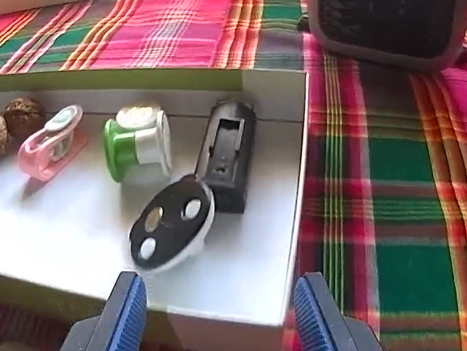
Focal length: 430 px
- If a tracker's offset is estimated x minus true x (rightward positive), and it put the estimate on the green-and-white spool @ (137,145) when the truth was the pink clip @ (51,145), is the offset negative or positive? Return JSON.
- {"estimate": "positive"}
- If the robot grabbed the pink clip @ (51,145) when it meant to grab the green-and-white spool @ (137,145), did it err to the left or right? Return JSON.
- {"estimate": "left"}
